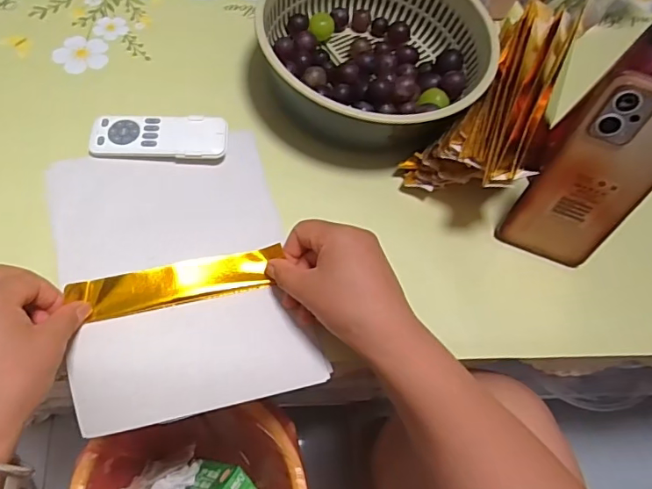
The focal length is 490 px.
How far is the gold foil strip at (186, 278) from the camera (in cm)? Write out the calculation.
Edge pixels: (64, 299), (283, 256)
Physical span across the line of sight ~ 18.2 cm
Span in the image = sqrt((283 - 64)**2 + (299 - 256)**2) = 223 px
Depth = focal length * physical span / span in the image = 490 * 18.2 / 223 = 40.0 cm
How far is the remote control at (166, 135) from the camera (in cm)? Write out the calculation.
Edge pixels: (89, 138), (227, 138)
Physical span across the line of sight ~ 13.1 cm
Span in the image = 227 - 89 = 138 px
Depth = focal length * physical span / span in the image = 490 * 13.1 / 138 = 46.5 cm
